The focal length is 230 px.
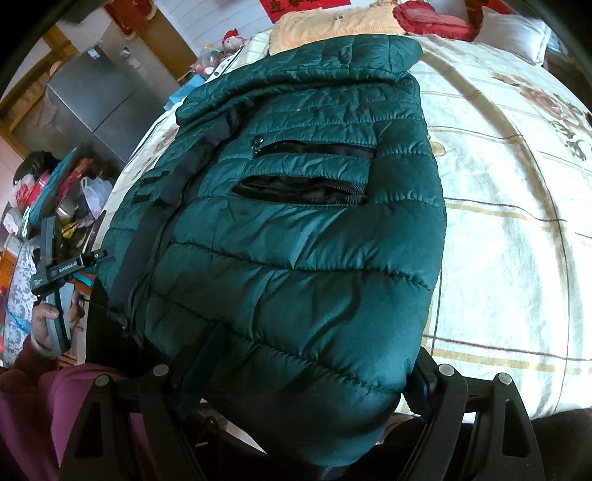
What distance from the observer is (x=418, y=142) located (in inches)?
4.94

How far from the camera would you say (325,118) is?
182 mm

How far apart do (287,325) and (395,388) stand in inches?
2.13

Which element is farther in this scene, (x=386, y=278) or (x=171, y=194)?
(x=171, y=194)

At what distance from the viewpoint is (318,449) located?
6.9 centimetres

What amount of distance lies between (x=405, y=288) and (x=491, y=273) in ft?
0.24

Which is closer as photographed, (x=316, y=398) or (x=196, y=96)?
(x=316, y=398)

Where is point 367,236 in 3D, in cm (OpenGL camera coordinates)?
(3.3, 1.2, -10.4)

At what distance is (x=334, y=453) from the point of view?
0.07 meters

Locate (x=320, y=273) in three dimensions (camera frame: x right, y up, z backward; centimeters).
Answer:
(1.0, -0.5, -10.7)

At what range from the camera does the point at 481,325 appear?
9.2 cm

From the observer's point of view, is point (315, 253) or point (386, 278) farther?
point (315, 253)

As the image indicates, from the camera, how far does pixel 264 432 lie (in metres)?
0.08

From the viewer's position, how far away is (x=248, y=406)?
0.09 metres

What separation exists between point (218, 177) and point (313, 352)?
0.571 feet

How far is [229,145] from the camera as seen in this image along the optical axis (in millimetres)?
217

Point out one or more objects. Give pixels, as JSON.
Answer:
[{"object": "grey refrigerator", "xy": [88, 99]}, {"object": "peach pillow", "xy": [333, 26]}, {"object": "red cushion", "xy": [433, 18]}]

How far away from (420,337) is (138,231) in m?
0.26
